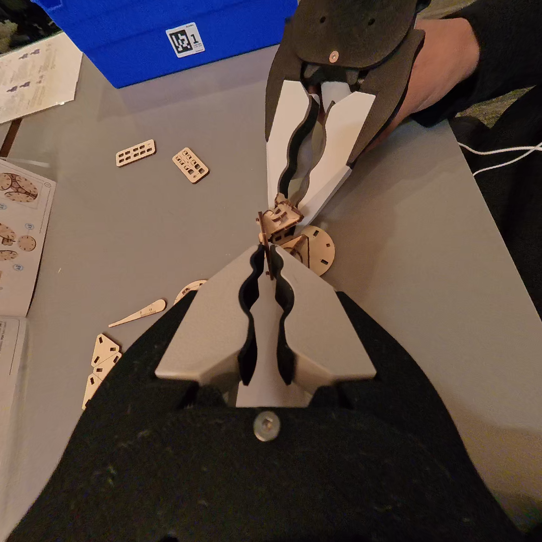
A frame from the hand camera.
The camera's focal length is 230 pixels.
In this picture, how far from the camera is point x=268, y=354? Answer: 0.189 m.
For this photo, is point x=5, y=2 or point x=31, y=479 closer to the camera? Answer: It's point x=31, y=479.
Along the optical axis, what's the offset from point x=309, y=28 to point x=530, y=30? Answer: Just about 0.031 m.
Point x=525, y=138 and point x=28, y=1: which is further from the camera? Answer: Point x=28, y=1 is deeper.
